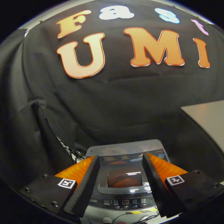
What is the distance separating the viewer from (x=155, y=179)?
70 millimetres

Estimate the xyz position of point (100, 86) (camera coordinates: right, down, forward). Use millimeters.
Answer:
(-72, -176, 582)

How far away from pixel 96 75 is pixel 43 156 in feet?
2.355

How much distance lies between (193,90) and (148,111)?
418 millimetres

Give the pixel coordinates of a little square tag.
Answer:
(66,183)

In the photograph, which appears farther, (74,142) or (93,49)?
(74,142)

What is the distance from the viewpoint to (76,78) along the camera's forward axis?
0.559 m

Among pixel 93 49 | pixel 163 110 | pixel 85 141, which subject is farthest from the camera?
pixel 85 141

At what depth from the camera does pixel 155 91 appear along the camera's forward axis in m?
0.570

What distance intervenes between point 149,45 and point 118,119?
597 mm

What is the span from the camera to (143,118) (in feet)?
2.152

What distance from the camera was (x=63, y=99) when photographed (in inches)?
24.89

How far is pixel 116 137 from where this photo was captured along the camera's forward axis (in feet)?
2.461

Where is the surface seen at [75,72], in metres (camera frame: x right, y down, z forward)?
(-0.226, -0.279, 0.539)

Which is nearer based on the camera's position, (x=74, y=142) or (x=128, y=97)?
(x=128, y=97)

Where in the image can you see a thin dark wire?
(122, 214)

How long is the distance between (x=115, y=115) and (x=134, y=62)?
1.309ft

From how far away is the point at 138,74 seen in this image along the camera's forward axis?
21.04 inches

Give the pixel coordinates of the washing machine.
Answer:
[125,174]

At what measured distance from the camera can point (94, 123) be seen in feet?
2.297
